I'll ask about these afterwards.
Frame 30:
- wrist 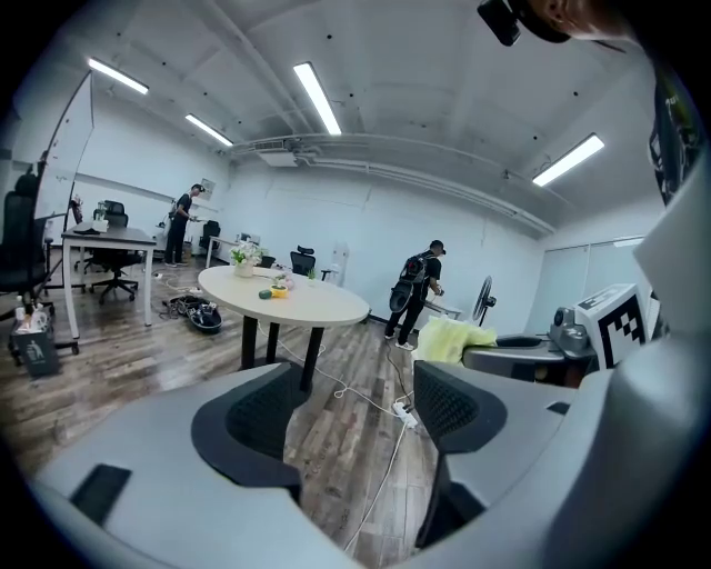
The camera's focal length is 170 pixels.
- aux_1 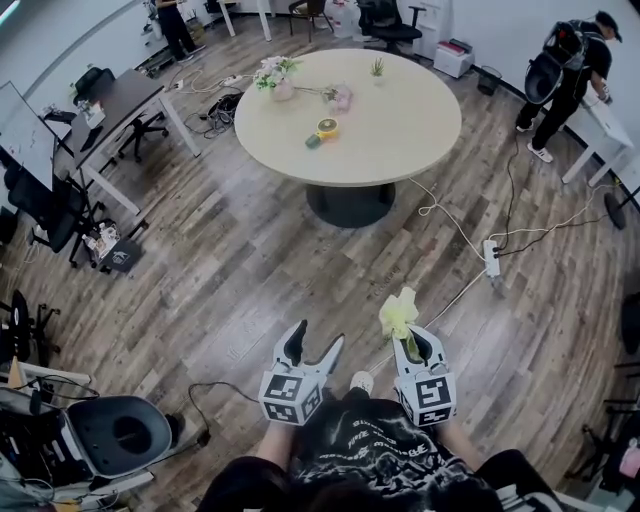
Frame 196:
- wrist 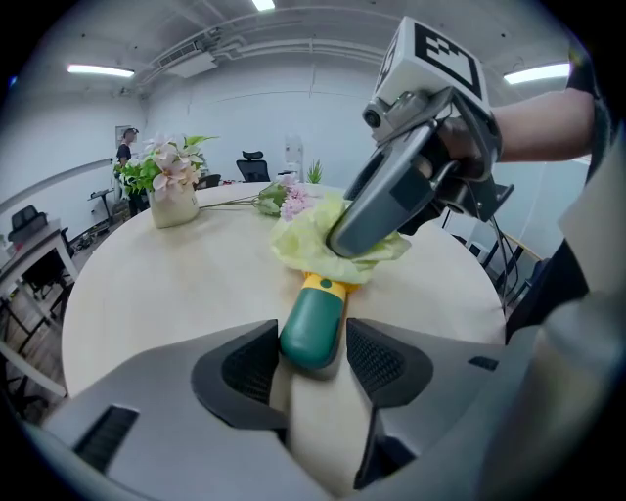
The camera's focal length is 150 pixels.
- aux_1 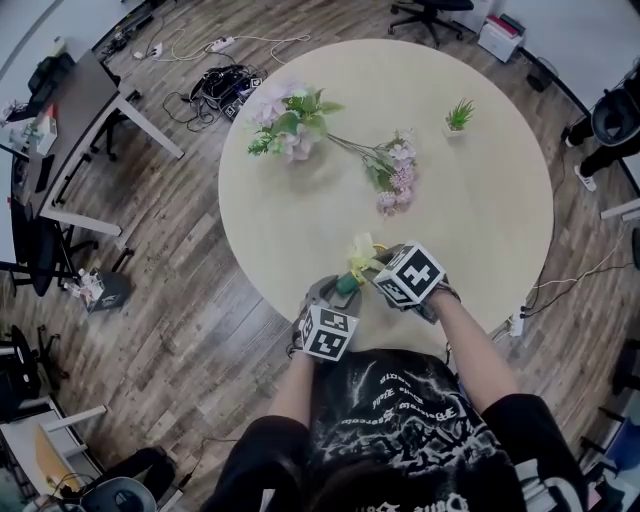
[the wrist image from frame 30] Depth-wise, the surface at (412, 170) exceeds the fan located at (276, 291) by 6.4 ft.
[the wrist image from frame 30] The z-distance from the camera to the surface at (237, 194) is 13.4 ft.
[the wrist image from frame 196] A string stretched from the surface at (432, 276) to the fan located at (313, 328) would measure 0.7 ft.
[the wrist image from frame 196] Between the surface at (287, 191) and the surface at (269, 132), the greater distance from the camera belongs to the surface at (269, 132).
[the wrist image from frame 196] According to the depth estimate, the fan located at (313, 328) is 0.3 ft from the camera.
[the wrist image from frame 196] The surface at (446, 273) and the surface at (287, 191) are 1.1 ft apart.
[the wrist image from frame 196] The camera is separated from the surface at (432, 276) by 0.6 ft.
